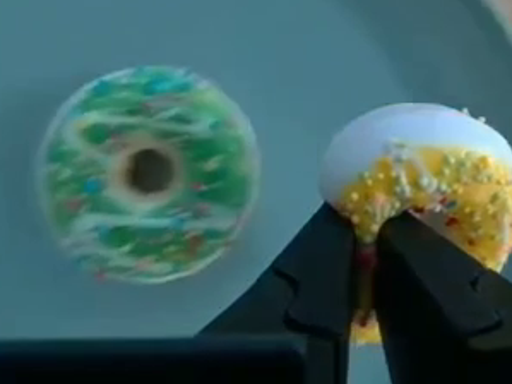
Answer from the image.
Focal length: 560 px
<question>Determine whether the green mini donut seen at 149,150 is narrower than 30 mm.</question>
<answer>Nope</answer>
